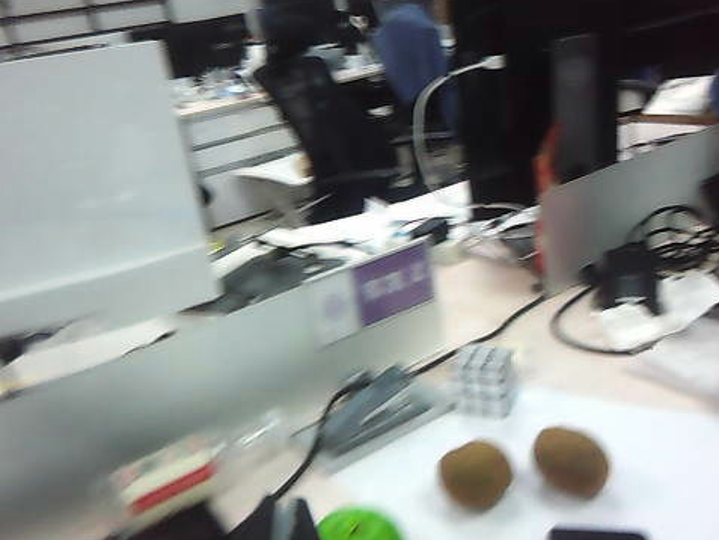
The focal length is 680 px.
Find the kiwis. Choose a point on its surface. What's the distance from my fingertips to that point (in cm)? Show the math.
Where the fingertips would meet: pixel (283, 508), depth ≈ 9.5 cm
Kiwis: pixel (475, 472), depth ≈ 60.9 cm
Ahead = object depth - fingertip depth = 60.9 - 9.5 = 51.4 cm
Right of the fingertips ≈ 12.0 cm
Down from the fingertips ≈ 17.4 cm
Total distance = √(ahead² + right² + down²) = √(51.4² + 12.0² + 17.4²) = 55.6 cm
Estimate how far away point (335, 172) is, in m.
2.244
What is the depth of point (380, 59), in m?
3.445
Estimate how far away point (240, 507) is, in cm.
68.5
